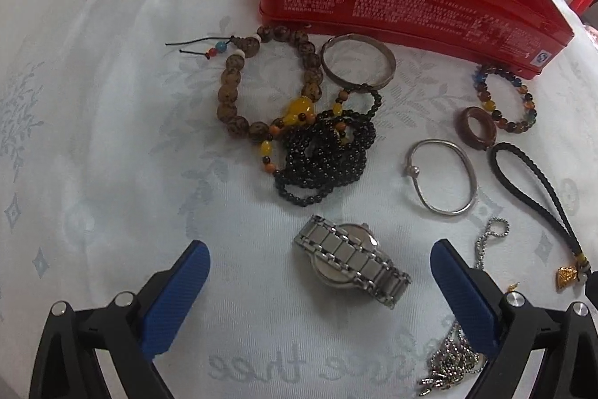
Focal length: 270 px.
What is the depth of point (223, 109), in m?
0.134
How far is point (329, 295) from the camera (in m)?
0.115
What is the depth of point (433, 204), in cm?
13.5
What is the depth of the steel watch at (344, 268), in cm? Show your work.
Real size ≈ 2.9 cm
Endpoints: (326, 284), (377, 241)
Apparent size = √((377 - 326)² + (284 - 241)²) = 67 px
Depth = focal length · real size / apparent size = 270 · 2.9 / 67 = 11.7 cm
